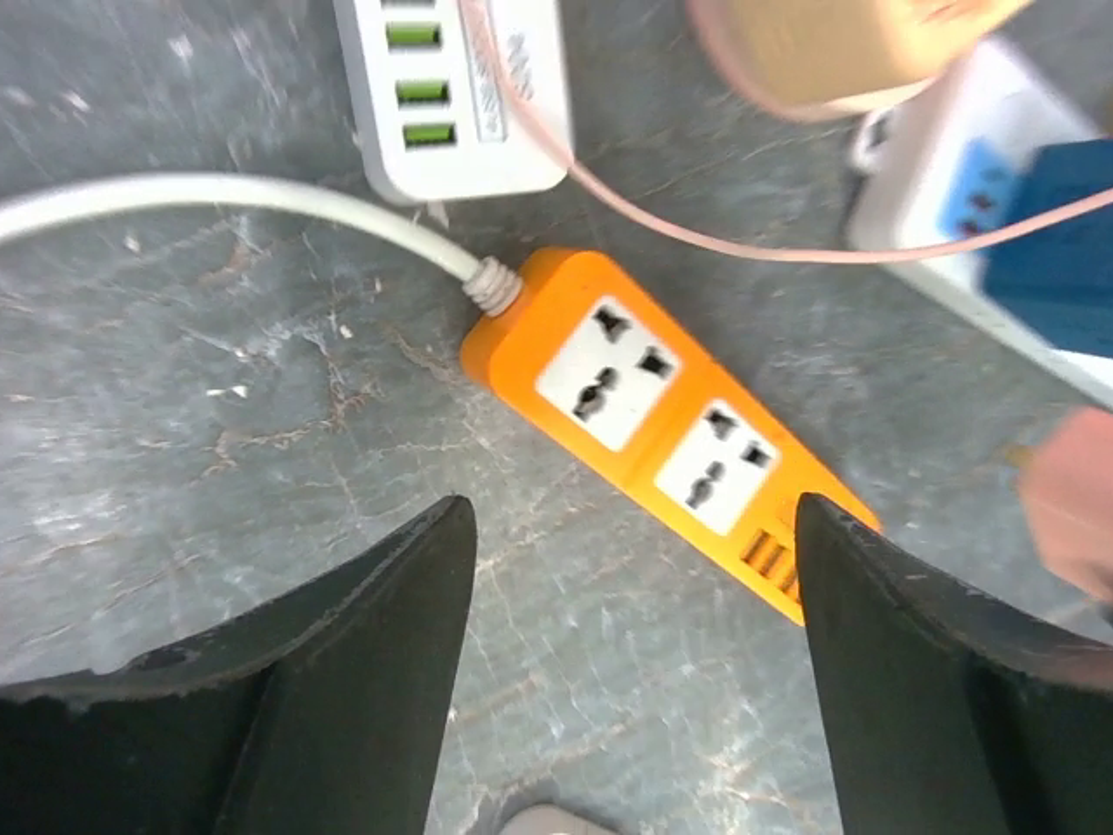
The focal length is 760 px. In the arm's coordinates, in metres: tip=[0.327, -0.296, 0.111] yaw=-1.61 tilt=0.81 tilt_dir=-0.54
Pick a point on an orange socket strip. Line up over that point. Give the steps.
Orange socket strip: pixel (585, 355)
Where the gripper would land: (495, 426)
Gap right in the image ≈ 0.017 m
Gap up in the image ≈ 0.025 m
Image right, in the arm's axes = (cos(yaw), sin(yaw)) = (cos(-1.61), sin(-1.61)) = (-0.039, -0.999)
Image up, in the arm's axes = (-sin(yaw), cos(yaw)) = (0.999, -0.039)
Move = gap right × image right + gap up × image up = 0.017 × (-0.039, -0.999) + 0.025 × (0.999, -0.039) = (0.024, -0.018) m
Goal = tip + move = (0.327, -0.296) + (0.024, -0.018) = (0.351, -0.314) m
Distance to move = √(0.024² + (-0.018)²) = 0.030 m
Already lined up (within 0.02 m)? 0.030 ≥ 0.02, so no
